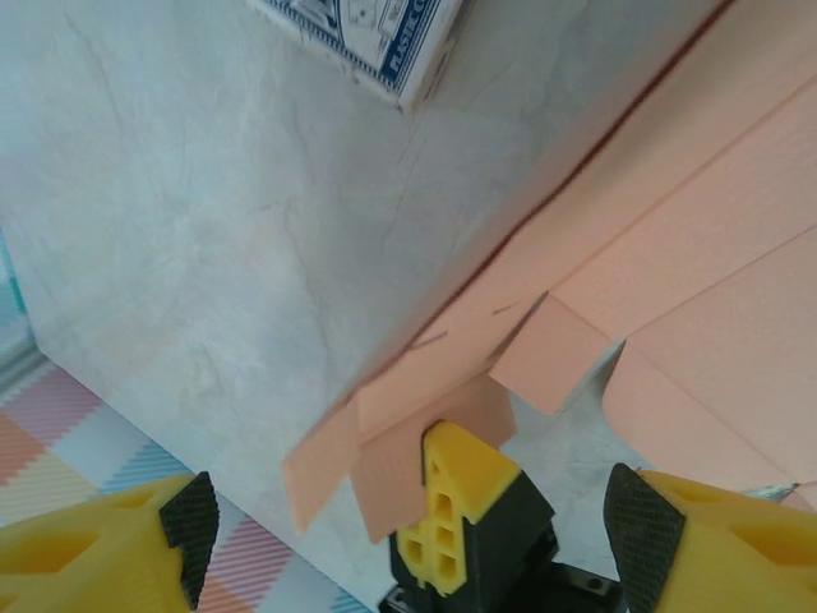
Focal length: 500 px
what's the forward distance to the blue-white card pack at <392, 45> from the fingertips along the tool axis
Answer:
Roughly 12.0 centimeters ahead of the tips.
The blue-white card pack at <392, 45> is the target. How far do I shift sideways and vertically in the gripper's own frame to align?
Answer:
It's 0.5 centimeters to the left and 7.8 centimeters up.
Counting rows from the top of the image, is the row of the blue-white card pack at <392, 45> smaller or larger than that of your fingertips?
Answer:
The row number is smaller for the blue-white card pack at <392, 45>.
